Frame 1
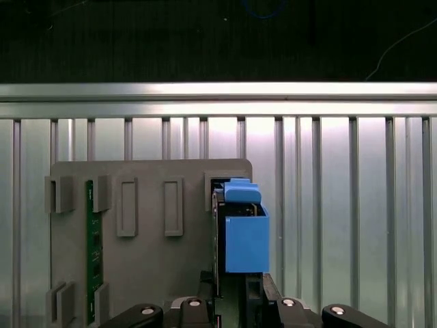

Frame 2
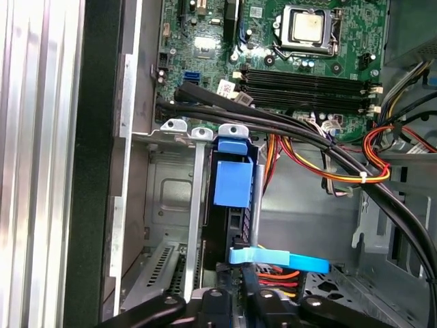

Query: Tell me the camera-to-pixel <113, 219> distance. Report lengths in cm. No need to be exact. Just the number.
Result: 15
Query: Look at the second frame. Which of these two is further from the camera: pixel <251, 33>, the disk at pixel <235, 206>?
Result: pixel <251, 33>
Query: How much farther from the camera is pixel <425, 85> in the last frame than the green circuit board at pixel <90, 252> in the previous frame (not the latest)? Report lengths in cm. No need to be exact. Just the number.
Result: 5
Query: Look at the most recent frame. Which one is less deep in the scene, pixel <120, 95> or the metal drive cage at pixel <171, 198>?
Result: pixel <120, 95>
